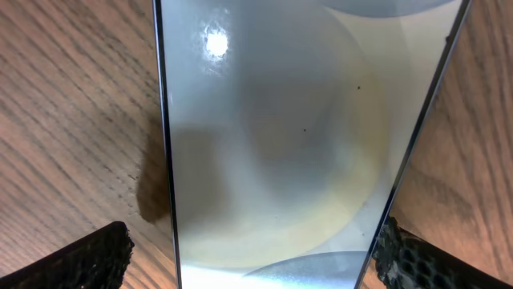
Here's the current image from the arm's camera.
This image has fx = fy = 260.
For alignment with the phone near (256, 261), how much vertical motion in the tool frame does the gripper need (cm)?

Down by 2.1 cm.

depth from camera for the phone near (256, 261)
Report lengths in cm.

11.1 cm.

